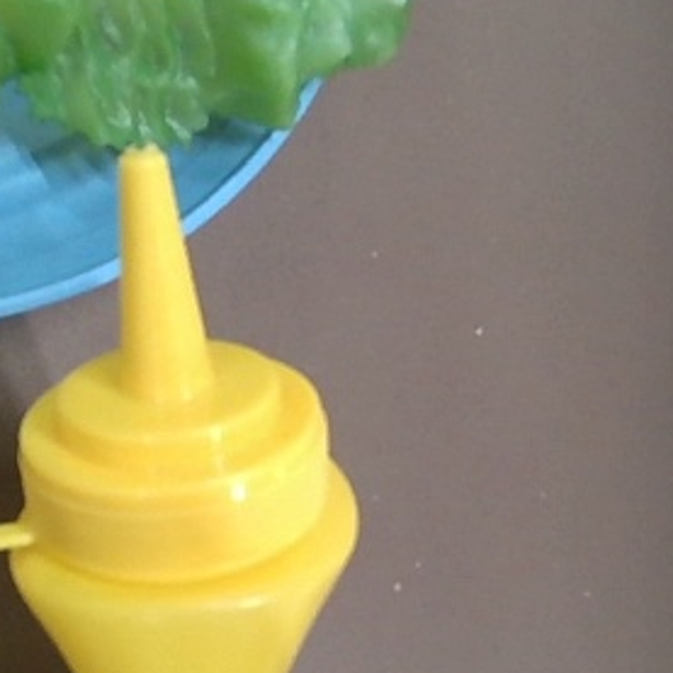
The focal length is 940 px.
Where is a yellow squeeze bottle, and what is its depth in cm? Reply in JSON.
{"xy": [188, 516], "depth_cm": 10.6}
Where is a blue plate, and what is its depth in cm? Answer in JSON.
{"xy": [30, 241], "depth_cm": 16.0}
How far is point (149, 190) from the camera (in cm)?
10.2
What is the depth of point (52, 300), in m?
0.157
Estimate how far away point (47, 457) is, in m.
0.107
